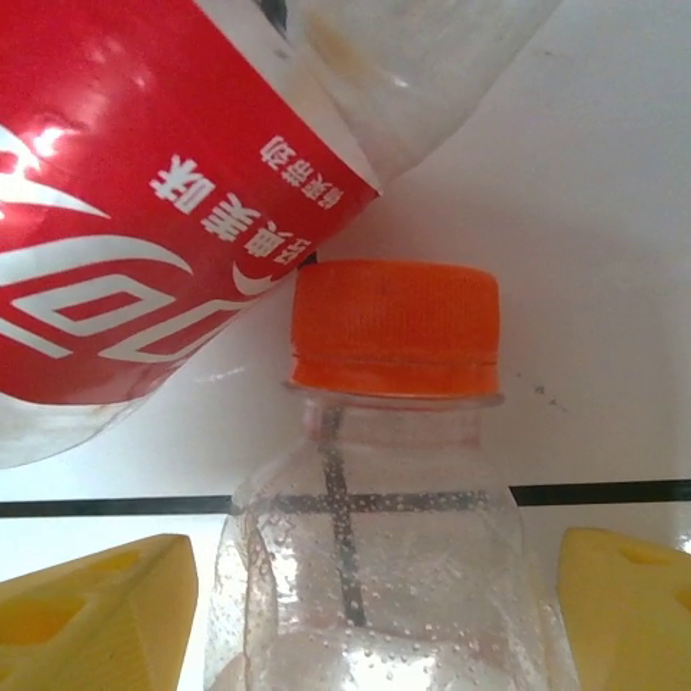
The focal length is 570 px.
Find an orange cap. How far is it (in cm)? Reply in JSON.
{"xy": [382, 327], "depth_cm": 7.8}
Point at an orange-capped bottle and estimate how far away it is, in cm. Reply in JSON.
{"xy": [372, 572], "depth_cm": 7.9}
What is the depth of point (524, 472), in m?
0.102
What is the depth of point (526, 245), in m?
0.096
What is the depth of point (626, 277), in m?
0.093
